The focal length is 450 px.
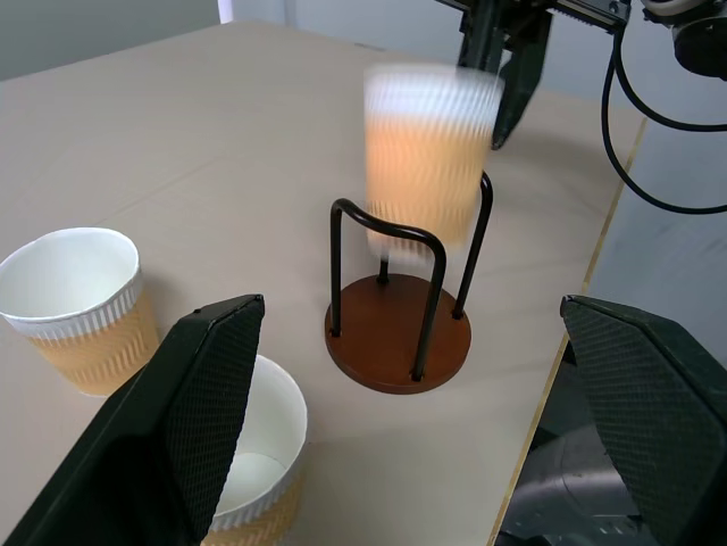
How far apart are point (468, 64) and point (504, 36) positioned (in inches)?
0.97

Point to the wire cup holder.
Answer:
(397, 330)

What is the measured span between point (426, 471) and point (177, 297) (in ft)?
0.716

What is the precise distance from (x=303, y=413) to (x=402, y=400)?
12.1 centimetres

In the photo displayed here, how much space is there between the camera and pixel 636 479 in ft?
0.249

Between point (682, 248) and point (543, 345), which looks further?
point (682, 248)

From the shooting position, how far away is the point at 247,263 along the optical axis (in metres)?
0.371

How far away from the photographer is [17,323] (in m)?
0.207

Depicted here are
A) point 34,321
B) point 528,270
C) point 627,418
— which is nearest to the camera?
point 627,418

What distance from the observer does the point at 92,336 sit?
22.3 cm

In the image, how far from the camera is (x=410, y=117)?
20.6cm

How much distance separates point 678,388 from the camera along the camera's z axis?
6.6cm

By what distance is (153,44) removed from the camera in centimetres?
79.5

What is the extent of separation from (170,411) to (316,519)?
206 mm

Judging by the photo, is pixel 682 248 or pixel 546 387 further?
pixel 682 248

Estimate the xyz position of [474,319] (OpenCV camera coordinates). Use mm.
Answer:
(82, 33, 333)

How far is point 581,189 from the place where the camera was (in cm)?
45.3

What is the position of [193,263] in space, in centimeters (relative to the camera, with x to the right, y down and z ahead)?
(-14.1, -1.0, 37.1)
